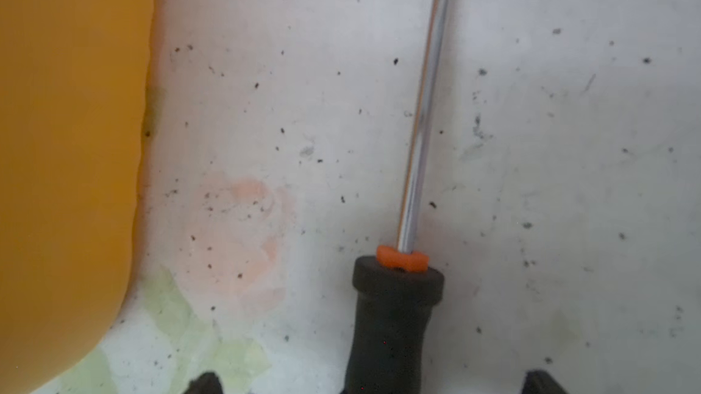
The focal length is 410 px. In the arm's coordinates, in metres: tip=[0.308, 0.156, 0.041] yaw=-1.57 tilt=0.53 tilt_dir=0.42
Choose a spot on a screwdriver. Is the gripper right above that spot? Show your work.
Screwdriver: at (391, 324)
Going straight down, the gripper lands at: (380, 363)
Offset right in the image: about 0.003 m
Offset up in the image: about 0.009 m
Image right, in the arm's axes = (cos(yaw), sin(yaw)) = (cos(-1.57), sin(-1.57)) = (0.001, -1.000)
Image up, in the arm's axes = (-sin(yaw), cos(yaw)) = (1.000, 0.001)
Move = offset right * image right + offset up * image up = 0.003 * (0.001, -1.000) + 0.009 * (1.000, 0.001) = (0.009, -0.003) m
New position = tip + move = (0.308, 0.156) + (0.009, -0.003) = (0.317, 0.153) m
Length of the move = sqrt(0.009^2 + (-0.003)^2) = 0.009 m
Lined up (within 0.02 m)? 0.009 < 0.02, so yes
